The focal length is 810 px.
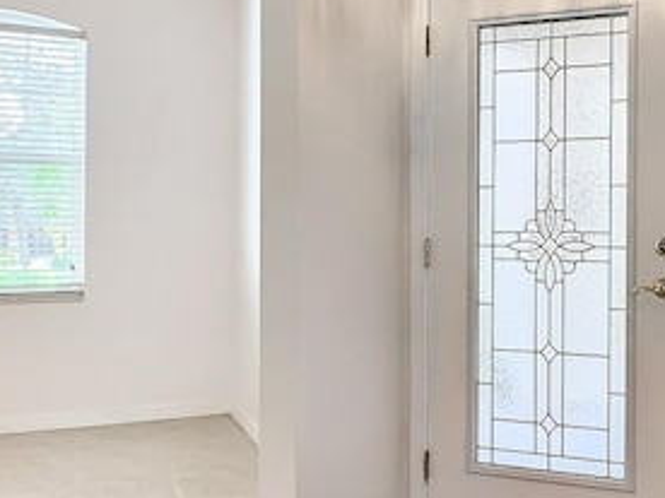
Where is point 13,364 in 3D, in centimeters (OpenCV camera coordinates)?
(-175, 64, 482)

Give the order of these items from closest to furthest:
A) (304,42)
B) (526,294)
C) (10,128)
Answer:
(304,42) < (526,294) < (10,128)

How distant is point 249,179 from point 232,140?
1.58 ft

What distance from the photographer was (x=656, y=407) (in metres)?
2.59

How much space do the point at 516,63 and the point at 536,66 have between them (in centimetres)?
7

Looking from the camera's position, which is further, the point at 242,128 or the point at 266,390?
the point at 242,128

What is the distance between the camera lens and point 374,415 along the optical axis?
9.30ft

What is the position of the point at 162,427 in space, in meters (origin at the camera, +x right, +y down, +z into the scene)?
(-0.96, 1.03, 4.87)

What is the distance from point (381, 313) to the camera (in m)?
2.87

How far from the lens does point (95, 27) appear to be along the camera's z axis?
4.88 m

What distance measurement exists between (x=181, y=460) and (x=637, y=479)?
7.71 ft

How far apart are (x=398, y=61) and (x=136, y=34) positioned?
8.21 feet

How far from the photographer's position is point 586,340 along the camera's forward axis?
2707 mm

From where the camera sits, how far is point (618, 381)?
105 inches

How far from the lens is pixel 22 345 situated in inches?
190

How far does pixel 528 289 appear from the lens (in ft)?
9.19

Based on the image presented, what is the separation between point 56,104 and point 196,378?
1.81m

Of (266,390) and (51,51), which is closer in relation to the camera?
(266,390)

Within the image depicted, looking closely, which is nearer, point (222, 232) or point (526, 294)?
point (526, 294)

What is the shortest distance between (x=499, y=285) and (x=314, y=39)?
109 centimetres

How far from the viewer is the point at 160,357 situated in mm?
5075

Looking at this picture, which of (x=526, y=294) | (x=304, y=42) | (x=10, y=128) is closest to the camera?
(x=304, y=42)

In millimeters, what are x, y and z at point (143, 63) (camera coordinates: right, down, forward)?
(-1097, -1109, 4967)
